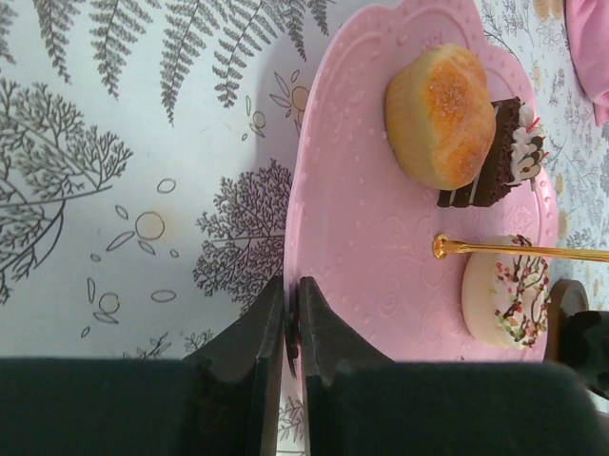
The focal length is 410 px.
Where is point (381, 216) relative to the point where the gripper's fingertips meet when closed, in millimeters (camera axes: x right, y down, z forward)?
(40, -26, 41)

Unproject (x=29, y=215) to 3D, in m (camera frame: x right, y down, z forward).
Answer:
(-0.072, -0.003, 0.104)

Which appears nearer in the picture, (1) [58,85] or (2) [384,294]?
(1) [58,85]

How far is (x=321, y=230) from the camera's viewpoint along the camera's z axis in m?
0.163

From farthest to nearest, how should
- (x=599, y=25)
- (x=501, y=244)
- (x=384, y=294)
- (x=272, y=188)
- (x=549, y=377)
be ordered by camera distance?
(x=599, y=25) > (x=501, y=244) > (x=384, y=294) > (x=272, y=188) > (x=549, y=377)

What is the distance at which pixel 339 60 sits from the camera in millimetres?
163

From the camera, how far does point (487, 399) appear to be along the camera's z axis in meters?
0.032

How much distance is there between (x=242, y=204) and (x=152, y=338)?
0.054m

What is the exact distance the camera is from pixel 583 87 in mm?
420

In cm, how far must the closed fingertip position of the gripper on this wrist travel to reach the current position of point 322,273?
1.9

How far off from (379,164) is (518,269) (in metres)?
0.106

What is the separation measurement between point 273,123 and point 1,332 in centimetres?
10.9

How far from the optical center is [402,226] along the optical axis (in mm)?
201

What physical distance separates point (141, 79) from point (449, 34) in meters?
0.163

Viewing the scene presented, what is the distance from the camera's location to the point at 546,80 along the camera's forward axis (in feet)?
1.181

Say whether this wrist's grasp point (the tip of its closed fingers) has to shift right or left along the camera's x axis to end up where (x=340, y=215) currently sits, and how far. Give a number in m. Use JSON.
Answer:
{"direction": "right", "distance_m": 0.019}

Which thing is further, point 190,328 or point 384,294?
point 384,294

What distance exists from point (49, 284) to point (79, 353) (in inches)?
0.84

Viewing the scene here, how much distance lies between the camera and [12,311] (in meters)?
0.102

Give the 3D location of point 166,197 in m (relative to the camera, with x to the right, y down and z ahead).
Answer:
(-0.044, -0.010, 0.129)

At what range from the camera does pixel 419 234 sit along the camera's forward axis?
0.211m

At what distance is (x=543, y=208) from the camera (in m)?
0.299

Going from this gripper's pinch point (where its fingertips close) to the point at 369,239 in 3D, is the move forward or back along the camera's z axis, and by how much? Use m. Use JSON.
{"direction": "forward", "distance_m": 0.036}

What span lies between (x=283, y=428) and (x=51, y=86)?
4.14 inches

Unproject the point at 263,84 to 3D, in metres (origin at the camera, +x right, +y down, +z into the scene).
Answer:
(-0.016, -0.054, 0.155)

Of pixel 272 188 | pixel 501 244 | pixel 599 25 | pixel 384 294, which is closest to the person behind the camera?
pixel 272 188
